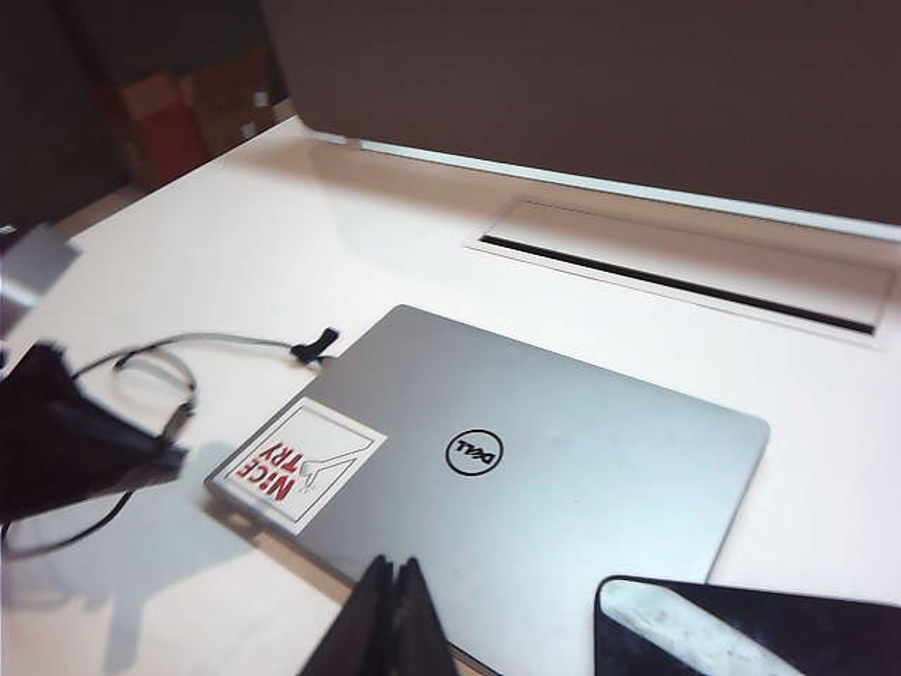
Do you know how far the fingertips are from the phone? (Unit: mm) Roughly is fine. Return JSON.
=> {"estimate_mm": 278}
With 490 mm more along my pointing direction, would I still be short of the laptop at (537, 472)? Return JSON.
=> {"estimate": false}
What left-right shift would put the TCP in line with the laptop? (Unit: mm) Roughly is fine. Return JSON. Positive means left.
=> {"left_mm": -55}
